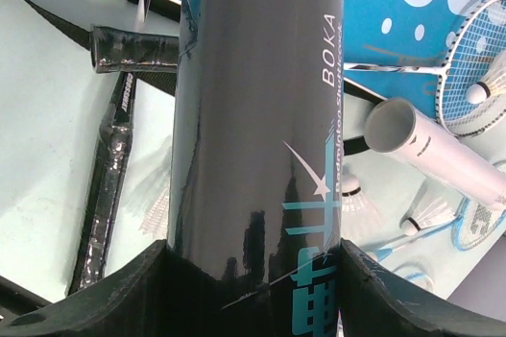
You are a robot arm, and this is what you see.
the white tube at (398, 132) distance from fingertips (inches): 13.1
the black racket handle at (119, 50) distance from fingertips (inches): 7.0
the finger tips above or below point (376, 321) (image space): above
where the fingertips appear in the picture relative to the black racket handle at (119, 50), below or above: below
